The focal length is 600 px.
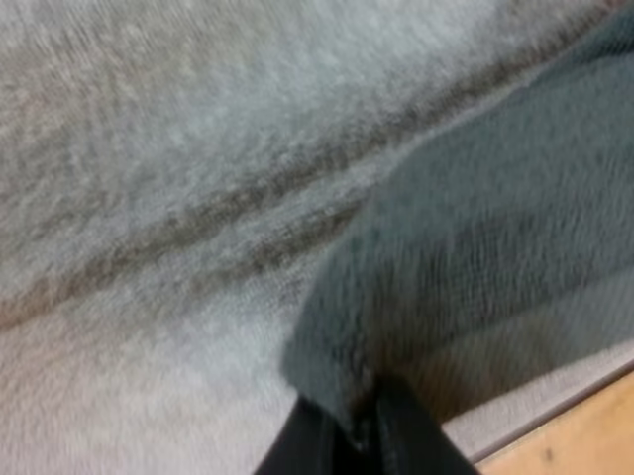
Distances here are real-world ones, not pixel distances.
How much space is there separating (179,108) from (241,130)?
27 millimetres

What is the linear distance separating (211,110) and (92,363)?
12.9cm

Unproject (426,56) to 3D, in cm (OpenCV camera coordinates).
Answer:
(4.2, -8.5, 26.7)

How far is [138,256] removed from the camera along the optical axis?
273mm

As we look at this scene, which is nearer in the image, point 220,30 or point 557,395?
point 220,30

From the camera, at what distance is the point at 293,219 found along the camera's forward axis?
0.278 m

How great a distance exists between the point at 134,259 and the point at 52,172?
0.164ft

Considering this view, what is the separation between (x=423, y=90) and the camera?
271mm

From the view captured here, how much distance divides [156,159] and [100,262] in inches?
2.09

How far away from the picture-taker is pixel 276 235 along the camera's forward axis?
0.279 meters

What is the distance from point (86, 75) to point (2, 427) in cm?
16.7

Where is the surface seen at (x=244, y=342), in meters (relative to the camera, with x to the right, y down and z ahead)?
(-0.041, 0.045, 0.289)

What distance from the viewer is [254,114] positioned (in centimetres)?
26.5

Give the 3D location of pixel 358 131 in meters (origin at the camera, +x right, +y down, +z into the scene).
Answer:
(0.013, -0.053, 0.272)

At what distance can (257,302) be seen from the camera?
0.936ft

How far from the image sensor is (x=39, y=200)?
262 mm

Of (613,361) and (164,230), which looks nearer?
(164,230)

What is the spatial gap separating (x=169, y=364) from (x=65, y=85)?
0.132 metres

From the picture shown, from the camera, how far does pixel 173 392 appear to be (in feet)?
0.954

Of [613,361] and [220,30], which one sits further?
[613,361]

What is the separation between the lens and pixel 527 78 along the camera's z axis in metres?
0.274
